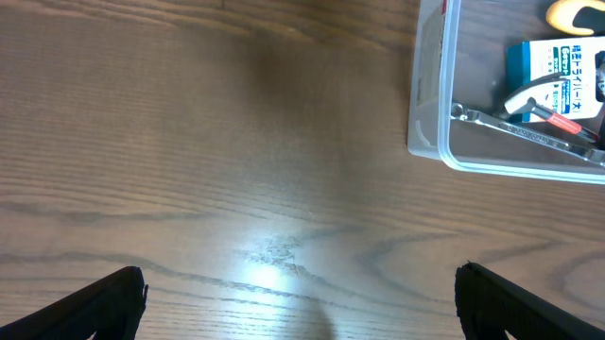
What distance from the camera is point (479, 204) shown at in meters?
0.324

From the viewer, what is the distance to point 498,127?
297mm

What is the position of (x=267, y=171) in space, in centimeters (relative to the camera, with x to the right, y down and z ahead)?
(-3.8, 0.1, 31.2)

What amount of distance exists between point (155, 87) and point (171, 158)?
0.072 metres

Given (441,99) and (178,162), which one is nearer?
(441,99)

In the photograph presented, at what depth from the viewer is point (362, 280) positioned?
32.2 centimetres

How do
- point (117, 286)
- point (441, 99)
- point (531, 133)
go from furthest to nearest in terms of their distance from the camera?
point (531, 133) > point (441, 99) > point (117, 286)

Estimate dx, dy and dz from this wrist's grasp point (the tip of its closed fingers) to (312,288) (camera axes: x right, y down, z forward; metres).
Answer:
(0.008, 0.090, 0.225)

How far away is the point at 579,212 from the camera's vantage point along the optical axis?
0.329 meters

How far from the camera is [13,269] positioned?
305 millimetres

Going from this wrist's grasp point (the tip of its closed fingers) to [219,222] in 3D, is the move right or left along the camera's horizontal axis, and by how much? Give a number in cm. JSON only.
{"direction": "left", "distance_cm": 8.6}

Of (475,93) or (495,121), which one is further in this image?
(475,93)

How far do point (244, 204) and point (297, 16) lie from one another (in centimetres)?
19.6

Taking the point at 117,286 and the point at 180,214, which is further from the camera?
the point at 180,214

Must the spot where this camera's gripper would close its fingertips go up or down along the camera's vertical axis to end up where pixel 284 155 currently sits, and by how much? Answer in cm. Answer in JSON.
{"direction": "up", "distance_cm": 4.9}

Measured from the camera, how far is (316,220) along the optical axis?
31.7 cm

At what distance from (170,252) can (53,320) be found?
0.883 ft

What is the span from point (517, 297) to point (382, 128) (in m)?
0.257

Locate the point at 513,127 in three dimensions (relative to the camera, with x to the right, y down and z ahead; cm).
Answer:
(20.1, -4.2, 29.4)

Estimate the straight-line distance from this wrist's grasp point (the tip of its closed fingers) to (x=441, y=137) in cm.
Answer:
16.7

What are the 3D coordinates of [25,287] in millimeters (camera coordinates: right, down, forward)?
(-283, 118, 307)

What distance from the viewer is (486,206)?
0.324 metres

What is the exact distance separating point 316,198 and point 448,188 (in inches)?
5.50

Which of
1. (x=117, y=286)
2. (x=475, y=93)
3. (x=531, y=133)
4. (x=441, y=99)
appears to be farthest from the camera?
(x=475, y=93)

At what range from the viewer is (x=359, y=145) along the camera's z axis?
31.5 cm

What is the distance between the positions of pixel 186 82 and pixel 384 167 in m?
0.217

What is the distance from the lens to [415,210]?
321mm
